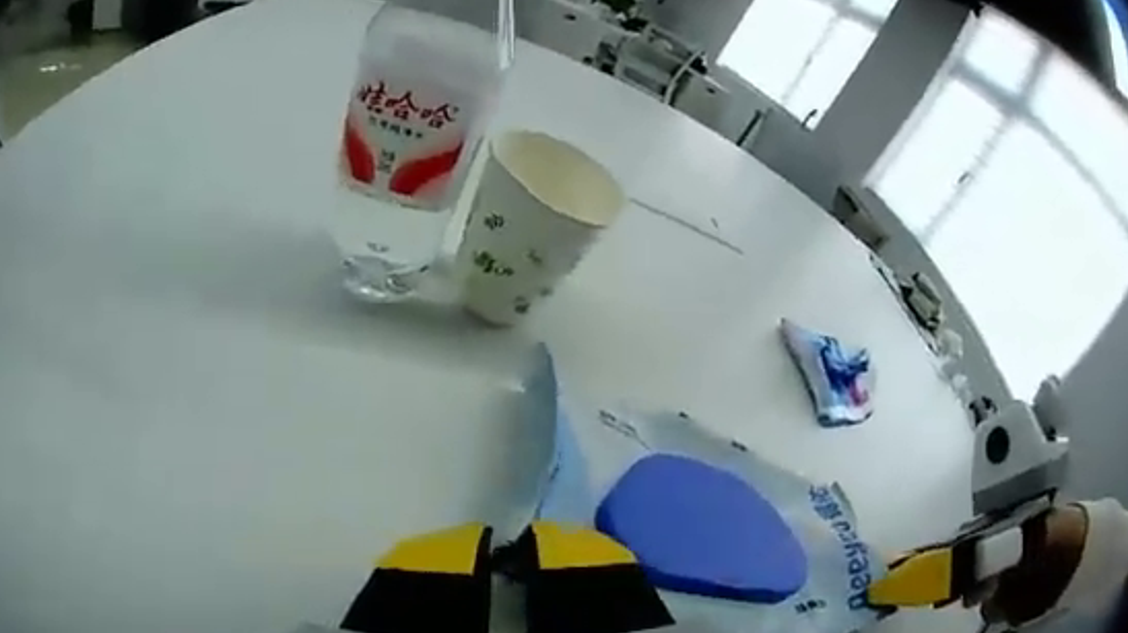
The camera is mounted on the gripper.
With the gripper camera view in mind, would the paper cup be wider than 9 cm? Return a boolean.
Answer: false
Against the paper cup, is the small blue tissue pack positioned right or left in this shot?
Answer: right
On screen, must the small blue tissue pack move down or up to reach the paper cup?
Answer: up
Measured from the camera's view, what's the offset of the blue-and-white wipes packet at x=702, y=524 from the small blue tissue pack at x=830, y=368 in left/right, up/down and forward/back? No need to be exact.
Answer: 21 cm left / 4 cm down / 16 cm back
